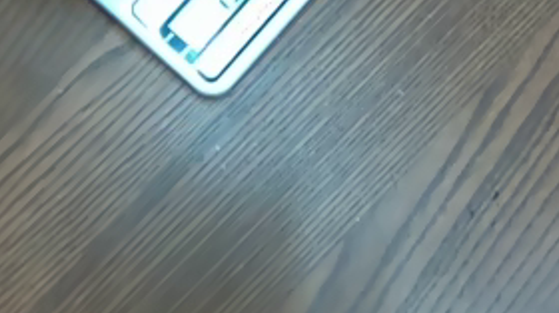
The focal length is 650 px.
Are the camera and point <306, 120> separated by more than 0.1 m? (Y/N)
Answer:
Y.
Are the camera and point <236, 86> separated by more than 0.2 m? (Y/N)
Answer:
Y.
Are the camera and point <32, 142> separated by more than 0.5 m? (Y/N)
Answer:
N.
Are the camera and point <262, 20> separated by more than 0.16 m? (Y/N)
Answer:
Y.
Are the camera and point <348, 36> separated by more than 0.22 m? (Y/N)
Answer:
Y.
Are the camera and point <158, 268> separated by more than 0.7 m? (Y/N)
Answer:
N.
